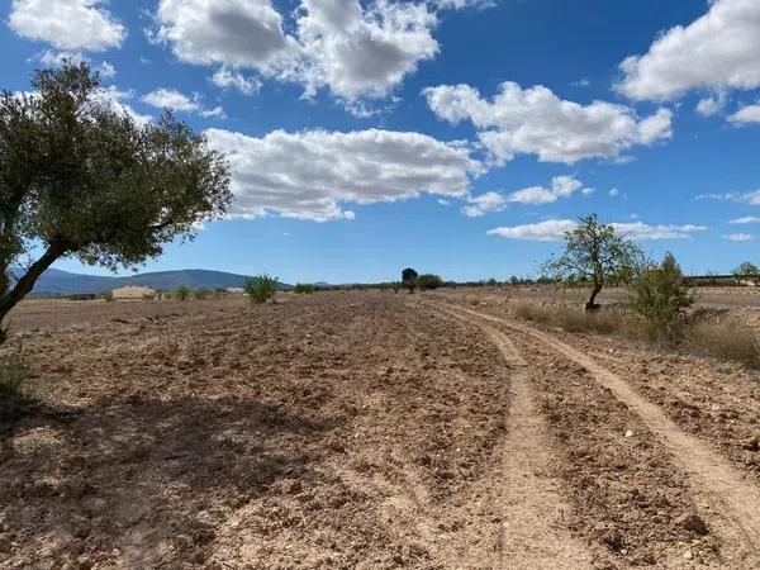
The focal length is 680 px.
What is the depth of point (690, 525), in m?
5.68
